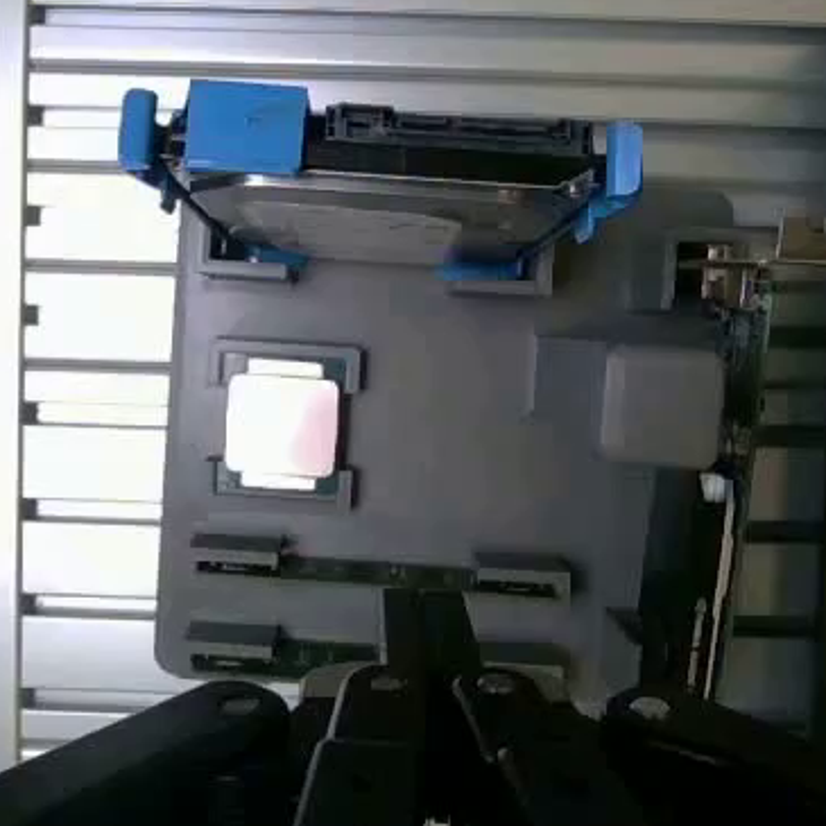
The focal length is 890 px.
The camera sees the square processor at a depth of 339 mm.
The width across the square processor works out to 42 mm.
